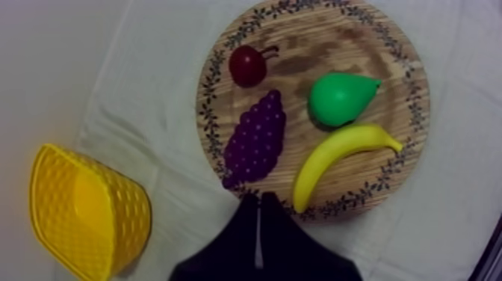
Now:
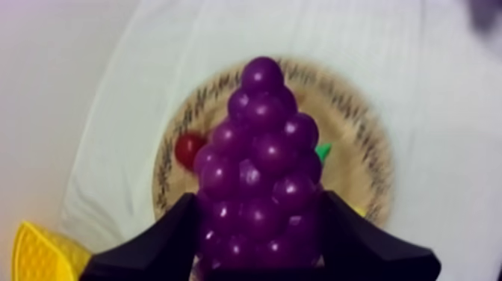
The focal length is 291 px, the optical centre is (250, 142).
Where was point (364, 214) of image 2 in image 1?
[401, 149]
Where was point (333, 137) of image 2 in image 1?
[383, 76]
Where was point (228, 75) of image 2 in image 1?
[287, 0]
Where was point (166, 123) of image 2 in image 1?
[215, 37]
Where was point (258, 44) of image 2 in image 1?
out of view
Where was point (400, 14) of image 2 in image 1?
out of view
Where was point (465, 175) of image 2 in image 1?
[483, 135]
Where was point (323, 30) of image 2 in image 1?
out of view
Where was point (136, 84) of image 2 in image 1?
out of view
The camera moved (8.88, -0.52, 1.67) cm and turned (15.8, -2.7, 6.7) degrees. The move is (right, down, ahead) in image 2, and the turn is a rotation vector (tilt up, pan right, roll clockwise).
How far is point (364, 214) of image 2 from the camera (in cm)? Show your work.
Match in image 1: (401, 149)
Lens distortion: too large to triangulate
Depth by eye ≈ 30.4 cm
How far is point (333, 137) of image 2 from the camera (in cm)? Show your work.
Match in image 1: (383, 76)
Lens distortion: too large to triangulate
Depth by eye ≈ 34.6 cm
